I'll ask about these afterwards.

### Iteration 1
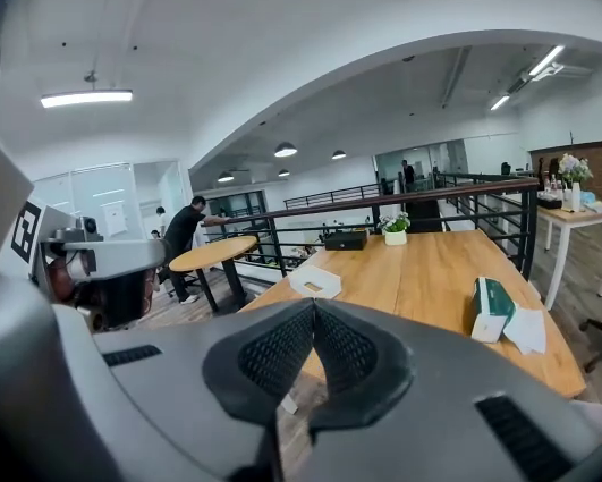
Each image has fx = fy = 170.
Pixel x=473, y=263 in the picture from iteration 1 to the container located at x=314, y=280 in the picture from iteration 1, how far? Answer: Approx. 67.0 centimeters.
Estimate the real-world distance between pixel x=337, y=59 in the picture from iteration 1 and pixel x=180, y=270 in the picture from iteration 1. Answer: Approx. 231.9 centimeters.

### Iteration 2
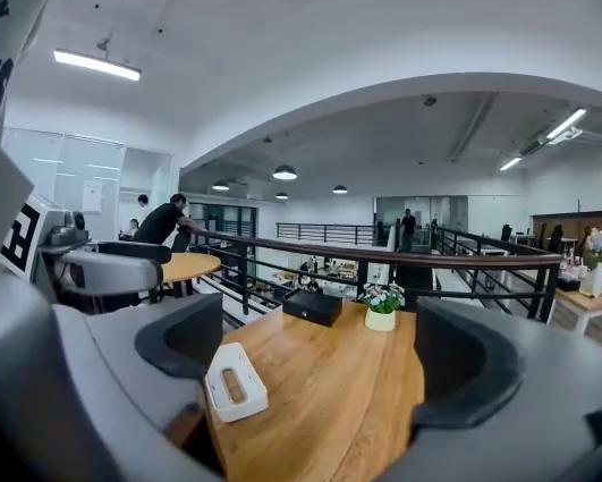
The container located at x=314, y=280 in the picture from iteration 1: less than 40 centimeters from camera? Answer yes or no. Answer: No.
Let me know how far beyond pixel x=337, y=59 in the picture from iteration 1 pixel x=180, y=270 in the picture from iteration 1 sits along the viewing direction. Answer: Approx. 48.2 centimeters.

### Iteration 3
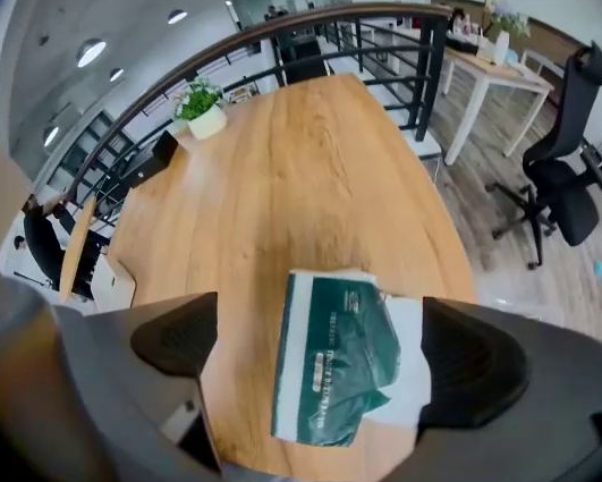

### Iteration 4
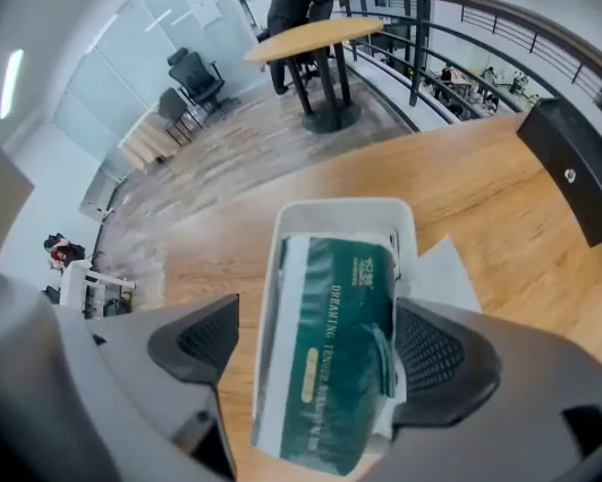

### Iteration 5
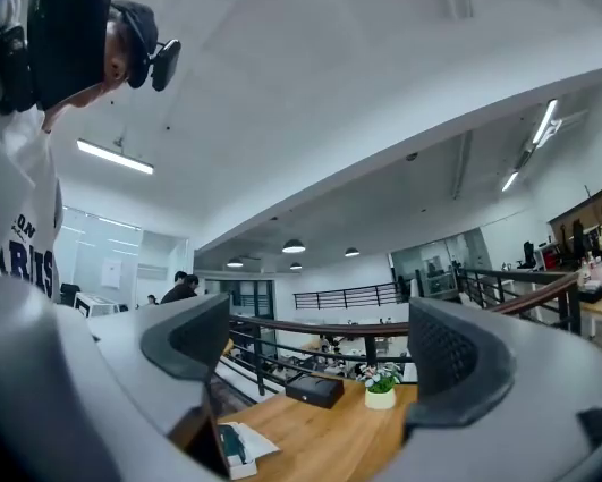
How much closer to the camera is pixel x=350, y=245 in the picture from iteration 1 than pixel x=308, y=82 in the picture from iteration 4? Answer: 69.6 centimeters.
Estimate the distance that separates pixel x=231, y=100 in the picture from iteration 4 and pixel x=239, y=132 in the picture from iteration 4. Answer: Approx. 134.4 centimeters.
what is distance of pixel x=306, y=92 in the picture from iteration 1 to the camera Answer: Approx. 131.3 centimeters.
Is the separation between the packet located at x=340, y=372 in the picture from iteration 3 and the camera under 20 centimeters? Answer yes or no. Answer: Yes.
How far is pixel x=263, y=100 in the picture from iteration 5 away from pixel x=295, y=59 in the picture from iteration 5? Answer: Approx. 75.3 centimeters.
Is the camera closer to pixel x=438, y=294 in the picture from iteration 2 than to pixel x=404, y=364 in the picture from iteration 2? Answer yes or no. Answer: No.
